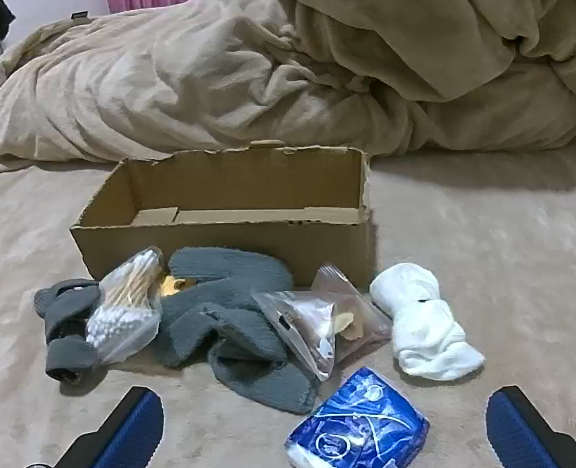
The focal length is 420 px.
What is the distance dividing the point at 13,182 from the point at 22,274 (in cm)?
33.4

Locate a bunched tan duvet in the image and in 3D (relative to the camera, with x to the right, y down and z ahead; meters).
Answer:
[331,52], at (0.048, -0.217, 0.461)

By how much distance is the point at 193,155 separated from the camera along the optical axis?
41.0 centimetres

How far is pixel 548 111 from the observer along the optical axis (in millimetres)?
481

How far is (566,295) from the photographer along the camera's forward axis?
287 millimetres

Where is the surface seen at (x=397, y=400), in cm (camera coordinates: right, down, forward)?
(6.3, 9.8, 22.4)

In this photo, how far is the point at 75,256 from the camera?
0.41m

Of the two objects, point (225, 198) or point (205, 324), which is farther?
point (225, 198)

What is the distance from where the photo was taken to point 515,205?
1.329ft

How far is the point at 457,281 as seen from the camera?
1.050ft

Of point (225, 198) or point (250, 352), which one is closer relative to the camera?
point (250, 352)

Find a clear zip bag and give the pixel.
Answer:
[314, 325]

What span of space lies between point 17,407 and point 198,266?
0.20m

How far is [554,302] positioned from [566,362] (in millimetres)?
64

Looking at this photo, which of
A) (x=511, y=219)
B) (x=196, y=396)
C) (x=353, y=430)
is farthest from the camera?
(x=511, y=219)

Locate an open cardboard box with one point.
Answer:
(230, 211)

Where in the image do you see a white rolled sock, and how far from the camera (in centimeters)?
(428,328), 25.4 centimeters

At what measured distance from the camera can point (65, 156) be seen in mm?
616

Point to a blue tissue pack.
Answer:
[358, 440]

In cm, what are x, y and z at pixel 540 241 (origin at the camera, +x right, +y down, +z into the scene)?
(24.4, 0.3, 35.0)

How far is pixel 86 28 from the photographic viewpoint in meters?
0.83

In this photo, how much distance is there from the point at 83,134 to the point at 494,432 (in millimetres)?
652
